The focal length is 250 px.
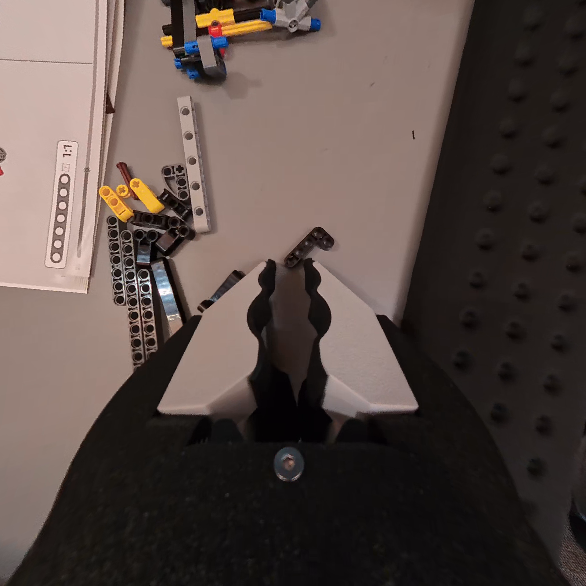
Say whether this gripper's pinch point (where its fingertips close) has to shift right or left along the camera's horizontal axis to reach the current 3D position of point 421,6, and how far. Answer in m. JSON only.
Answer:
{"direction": "right", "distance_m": 0.084}

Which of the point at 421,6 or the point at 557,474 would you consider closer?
the point at 557,474

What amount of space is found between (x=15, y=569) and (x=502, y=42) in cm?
41.4

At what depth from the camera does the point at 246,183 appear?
15.7 centimetres

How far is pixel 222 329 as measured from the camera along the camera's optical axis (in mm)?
89

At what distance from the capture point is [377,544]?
0.131ft

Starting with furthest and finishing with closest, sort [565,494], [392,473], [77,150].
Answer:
[77,150] > [565,494] > [392,473]

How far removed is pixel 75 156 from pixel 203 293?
11.7 cm

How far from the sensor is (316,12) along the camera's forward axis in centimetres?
16.2

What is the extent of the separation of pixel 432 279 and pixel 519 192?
0.065m

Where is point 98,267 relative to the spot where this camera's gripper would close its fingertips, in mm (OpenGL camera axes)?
(-122, 1, -2)

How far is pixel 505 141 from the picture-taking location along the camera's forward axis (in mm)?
135

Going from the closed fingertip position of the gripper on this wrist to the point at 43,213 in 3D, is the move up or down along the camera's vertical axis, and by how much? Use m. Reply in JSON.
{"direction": "up", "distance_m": 0.036}

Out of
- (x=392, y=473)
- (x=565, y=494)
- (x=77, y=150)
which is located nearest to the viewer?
(x=392, y=473)

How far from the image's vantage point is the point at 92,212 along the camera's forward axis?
15.3cm

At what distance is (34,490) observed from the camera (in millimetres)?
147

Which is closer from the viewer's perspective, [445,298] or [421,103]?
[445,298]

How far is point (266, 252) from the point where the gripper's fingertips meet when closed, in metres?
0.020

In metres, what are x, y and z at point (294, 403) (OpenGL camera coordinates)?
(0.001, -0.067, -0.148)

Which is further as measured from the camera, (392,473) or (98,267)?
(98,267)

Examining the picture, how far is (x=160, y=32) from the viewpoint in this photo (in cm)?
16.3

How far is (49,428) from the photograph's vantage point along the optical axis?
149 millimetres

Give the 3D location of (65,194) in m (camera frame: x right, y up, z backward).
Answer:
(-0.142, 0.061, -0.154)

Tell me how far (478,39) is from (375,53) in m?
0.059

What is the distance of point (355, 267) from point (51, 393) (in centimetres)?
20.2

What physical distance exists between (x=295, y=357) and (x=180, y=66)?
19.8 cm

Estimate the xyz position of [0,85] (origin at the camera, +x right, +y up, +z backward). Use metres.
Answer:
(-0.184, 0.130, -0.155)
